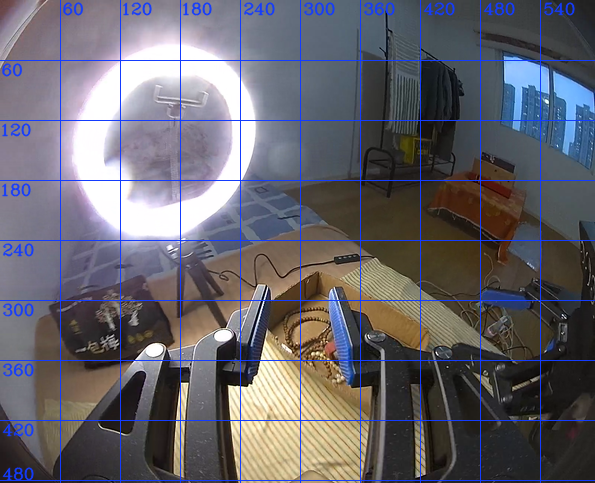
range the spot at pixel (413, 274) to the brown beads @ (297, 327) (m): 0.838
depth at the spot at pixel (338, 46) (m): 1.456
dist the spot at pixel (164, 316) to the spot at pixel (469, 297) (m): 1.182
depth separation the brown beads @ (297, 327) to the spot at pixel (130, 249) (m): 0.218
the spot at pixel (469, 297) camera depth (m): 0.835
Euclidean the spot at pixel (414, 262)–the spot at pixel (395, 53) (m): 1.655
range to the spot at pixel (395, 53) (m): 1.304
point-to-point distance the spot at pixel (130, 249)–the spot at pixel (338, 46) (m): 2.078
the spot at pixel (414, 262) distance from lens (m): 1.093
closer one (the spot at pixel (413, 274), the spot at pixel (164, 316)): spot at pixel (164, 316)
